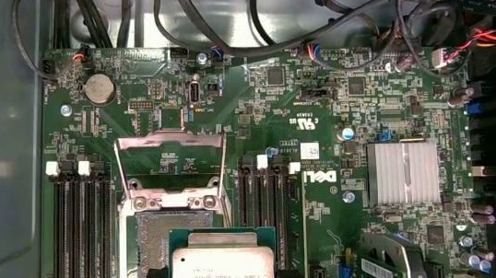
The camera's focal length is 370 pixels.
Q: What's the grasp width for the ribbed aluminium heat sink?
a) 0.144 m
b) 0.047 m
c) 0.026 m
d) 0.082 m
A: b
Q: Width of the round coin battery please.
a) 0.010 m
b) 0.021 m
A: b
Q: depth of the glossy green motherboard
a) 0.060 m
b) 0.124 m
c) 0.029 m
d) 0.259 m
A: d
